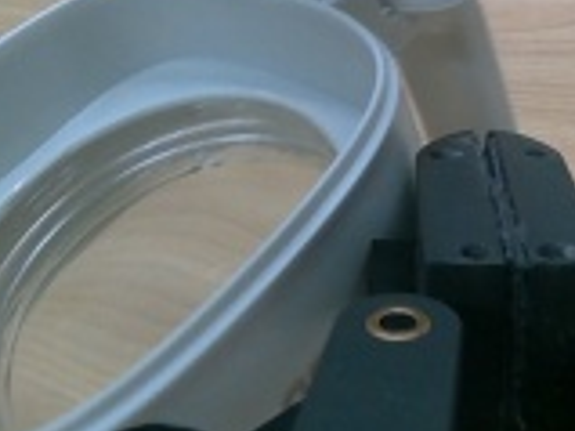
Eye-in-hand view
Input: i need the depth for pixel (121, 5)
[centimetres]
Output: 12.6 centimetres, roughly.
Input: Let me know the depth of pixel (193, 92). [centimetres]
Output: Roughly 13.5 centimetres from the viewpoint.
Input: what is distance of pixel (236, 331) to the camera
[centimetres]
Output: Maybe 8.3 centimetres.
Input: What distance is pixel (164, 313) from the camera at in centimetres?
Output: Pixel (164, 313) sits about 22.5 centimetres away.
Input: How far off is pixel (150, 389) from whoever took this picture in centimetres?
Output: Roughly 7.9 centimetres from the viewpoint.
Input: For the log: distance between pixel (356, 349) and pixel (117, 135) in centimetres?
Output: I'd say 7.9 centimetres.
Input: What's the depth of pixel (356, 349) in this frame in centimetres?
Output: Its depth is about 7.0 centimetres.
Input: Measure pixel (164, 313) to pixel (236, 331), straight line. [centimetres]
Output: Around 14.5 centimetres.
